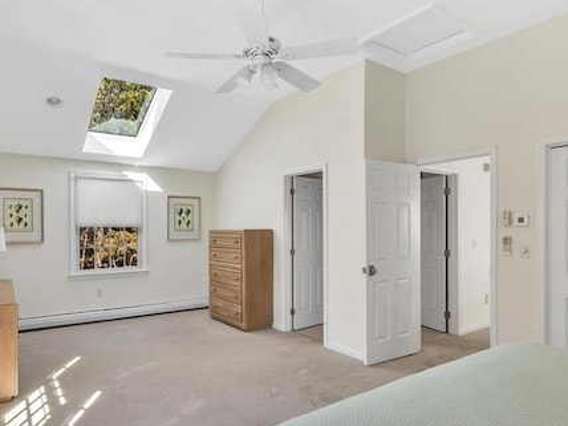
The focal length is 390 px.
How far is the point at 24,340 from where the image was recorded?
4.29 m

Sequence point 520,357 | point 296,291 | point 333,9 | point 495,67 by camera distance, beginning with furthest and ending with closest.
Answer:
1. point 296,291
2. point 495,67
3. point 333,9
4. point 520,357

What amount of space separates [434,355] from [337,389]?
145cm

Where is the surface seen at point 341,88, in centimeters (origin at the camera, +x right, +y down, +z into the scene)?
(58, -127, 411)

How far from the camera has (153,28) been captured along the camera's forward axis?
125 inches

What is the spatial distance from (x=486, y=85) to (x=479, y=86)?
5 cm

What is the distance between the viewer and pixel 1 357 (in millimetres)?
2725

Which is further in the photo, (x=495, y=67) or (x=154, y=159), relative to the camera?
(x=154, y=159)

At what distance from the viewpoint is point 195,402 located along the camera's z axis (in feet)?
9.30

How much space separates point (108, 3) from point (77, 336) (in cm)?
365

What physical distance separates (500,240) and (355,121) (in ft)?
5.55

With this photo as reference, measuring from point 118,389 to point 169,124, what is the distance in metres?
3.25

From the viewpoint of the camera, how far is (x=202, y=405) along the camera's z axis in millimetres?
2796

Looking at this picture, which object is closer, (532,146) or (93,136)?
(532,146)

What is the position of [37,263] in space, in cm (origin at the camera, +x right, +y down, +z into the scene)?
(-324, 66, 488)

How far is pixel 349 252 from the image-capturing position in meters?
4.01

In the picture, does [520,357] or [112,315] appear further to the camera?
[112,315]

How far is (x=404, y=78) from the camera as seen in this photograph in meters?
4.22

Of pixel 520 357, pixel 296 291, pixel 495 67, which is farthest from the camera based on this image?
pixel 296 291

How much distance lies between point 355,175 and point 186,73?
2.05 m

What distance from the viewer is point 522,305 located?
10.9 feet

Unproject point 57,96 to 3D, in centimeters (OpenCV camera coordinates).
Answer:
(-246, -126, 410)

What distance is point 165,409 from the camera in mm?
2719
